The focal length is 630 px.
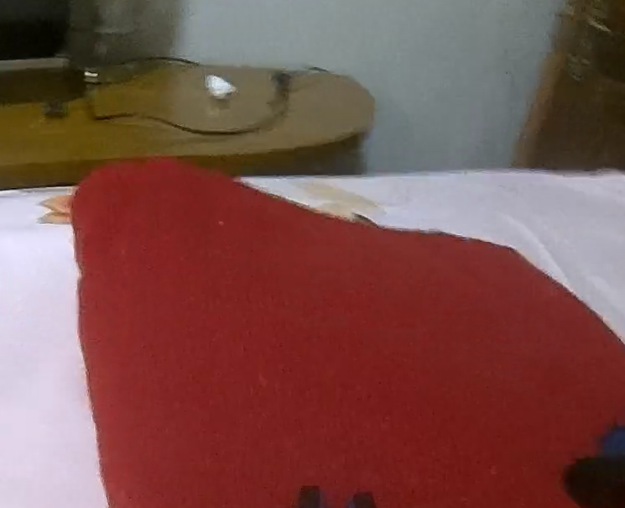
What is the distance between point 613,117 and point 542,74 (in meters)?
0.214

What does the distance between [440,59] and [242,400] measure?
1.195 m

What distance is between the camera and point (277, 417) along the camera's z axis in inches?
6.69

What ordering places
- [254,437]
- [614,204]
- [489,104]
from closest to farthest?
[254,437], [614,204], [489,104]

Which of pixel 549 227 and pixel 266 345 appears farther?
pixel 549 227

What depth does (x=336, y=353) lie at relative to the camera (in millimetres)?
196

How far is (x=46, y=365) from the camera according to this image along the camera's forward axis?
219 mm

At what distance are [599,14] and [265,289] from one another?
1225mm

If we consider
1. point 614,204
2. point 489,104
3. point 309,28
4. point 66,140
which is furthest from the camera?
point 489,104

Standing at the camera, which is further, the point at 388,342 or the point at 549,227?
the point at 549,227

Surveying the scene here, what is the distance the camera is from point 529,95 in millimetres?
1359

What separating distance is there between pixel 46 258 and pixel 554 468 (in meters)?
0.242

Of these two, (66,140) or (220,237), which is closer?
(220,237)

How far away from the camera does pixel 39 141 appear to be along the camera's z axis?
64.5 centimetres

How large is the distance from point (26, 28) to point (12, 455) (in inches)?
26.09

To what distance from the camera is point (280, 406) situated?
0.568 ft

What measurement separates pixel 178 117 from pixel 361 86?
449mm

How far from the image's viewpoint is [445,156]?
1371 millimetres

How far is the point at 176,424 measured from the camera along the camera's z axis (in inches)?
6.37

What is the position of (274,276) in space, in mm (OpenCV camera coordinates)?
(-13, 8, 218)

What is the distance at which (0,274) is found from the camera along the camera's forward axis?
264mm

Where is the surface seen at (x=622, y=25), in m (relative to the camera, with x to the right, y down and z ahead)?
(0.652, -0.521, 1.160)

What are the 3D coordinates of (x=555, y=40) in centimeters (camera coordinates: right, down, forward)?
(50.4, -47.1, 119.5)
